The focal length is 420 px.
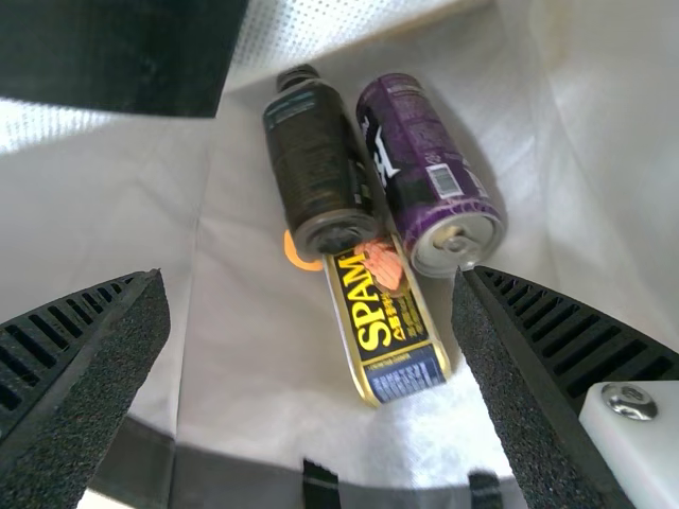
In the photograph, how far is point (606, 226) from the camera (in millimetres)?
269

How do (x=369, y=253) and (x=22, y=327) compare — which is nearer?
(x=22, y=327)

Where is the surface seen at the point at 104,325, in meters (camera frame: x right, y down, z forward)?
(-0.050, 0.015, 0.087)

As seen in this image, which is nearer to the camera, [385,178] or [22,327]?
[22,327]

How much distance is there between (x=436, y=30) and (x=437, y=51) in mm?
27

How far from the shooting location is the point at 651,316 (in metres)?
0.241

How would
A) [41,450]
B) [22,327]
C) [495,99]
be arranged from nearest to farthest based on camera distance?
[41,450] < [22,327] < [495,99]

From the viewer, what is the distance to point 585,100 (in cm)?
31.0

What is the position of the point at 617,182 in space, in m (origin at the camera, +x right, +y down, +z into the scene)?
(0.187, -0.048, 0.278)

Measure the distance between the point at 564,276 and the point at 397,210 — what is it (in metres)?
0.117

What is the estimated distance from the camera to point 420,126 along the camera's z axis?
0.907 ft

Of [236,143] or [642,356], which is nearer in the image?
[642,356]

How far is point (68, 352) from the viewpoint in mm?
78

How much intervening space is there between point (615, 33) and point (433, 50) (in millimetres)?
142

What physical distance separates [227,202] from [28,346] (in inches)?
10.48

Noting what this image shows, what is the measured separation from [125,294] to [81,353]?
2.2 centimetres

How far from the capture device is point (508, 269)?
278 mm

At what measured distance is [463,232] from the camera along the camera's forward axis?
24.0 cm

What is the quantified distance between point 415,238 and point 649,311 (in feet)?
0.478

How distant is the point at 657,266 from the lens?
25.0cm

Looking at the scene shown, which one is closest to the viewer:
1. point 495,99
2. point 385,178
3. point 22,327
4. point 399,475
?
point 22,327

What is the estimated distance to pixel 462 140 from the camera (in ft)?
1.079

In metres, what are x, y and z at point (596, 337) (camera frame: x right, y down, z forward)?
(0.049, 0.016, 0.079)
